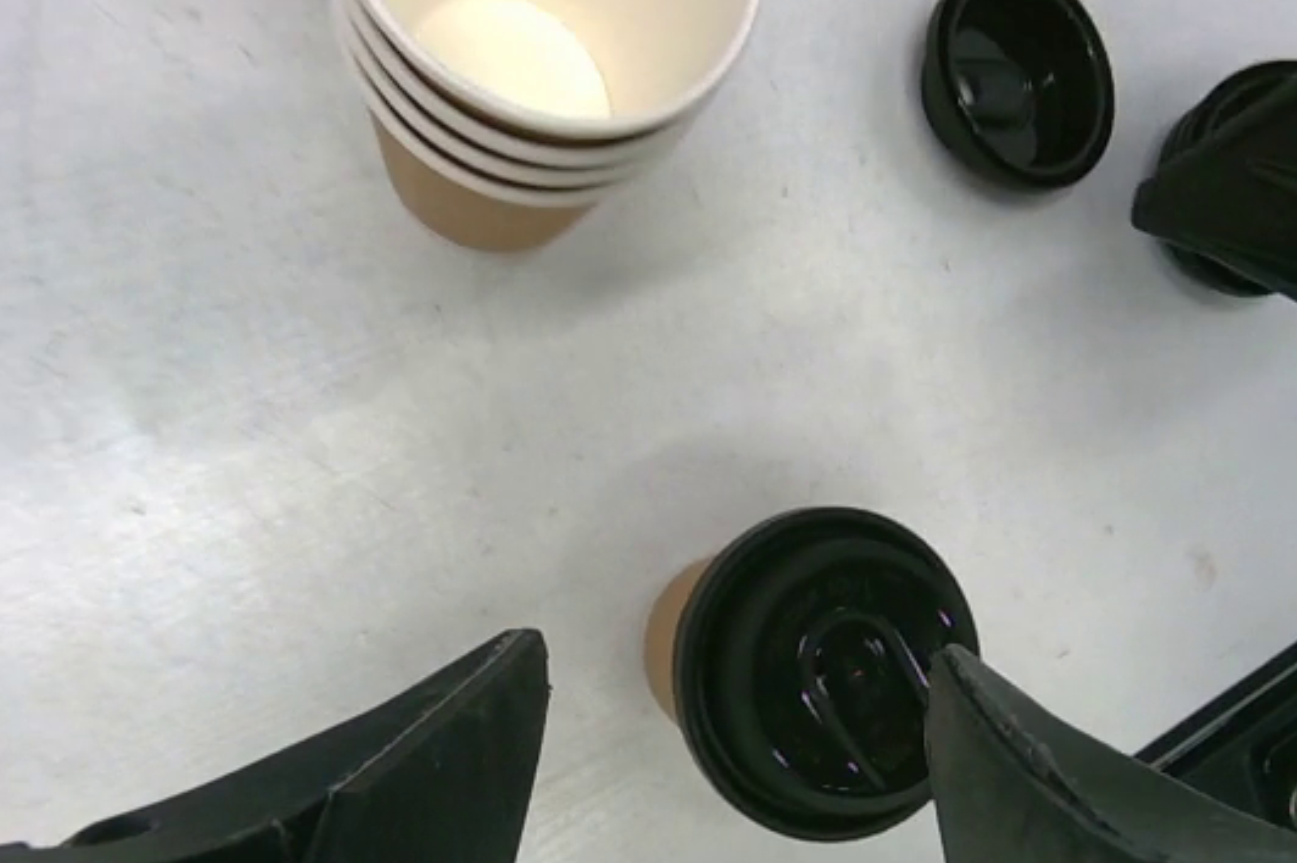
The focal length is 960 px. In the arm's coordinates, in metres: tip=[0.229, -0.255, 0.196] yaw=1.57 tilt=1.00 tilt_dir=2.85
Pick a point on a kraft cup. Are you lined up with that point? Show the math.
Kraft cup: at (664, 20)
Going straight down, the gripper lands at: (537, 627)
Error right in the picture: about 0.010 m
Error up in the picture: about 0.150 m
Picture right, in the arm's axes = (cos(yaw), sin(yaw)) = (cos(1.57), sin(1.57)) = (0.001, 1.000)
Picture up, in the arm's axes = (-sin(yaw), cos(yaw)) = (-1.000, 0.001)
Move = error right * picture right + error up * picture up = 0.010 * (0.001, 1.000) + 0.150 * (-1.000, 0.001) = (-0.150, 0.010) m
Goal = tip + move = (0.229, -0.255) + (-0.150, 0.010) = (0.079, -0.245) m
Distance to move = sqrt((-0.150)^2 + 0.010^2) = 0.150 m
Lined up (within 0.02 m)? 0.150 >= 0.02, so no
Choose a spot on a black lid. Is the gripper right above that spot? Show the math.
Black lid: at (815, 622)
Going straight down, the gripper lands at: (537, 627)
Error right in the picture: about 0.052 m
Error up in the picture: about 0.003 m
Picture right, in the arm's axes = (cos(yaw), sin(yaw)) = (cos(1.57), sin(1.57)) = (0.001, 1.000)
Picture up, in the arm's axes = (-sin(yaw), cos(yaw)) = (-1.000, 0.001)
Move = error right * picture right + error up * picture up = 0.052 * (0.001, 1.000) + 0.003 * (-1.000, 0.001) = (-0.003, 0.052) m
Goal = tip + move = (0.229, -0.255) + (-0.003, 0.052) = (0.226, -0.203) m
Distance to move = sqrt((-0.003)^2 + 0.052^2) = 0.052 m
Lined up (within 0.02 m)? 0.052 >= 0.02, so no
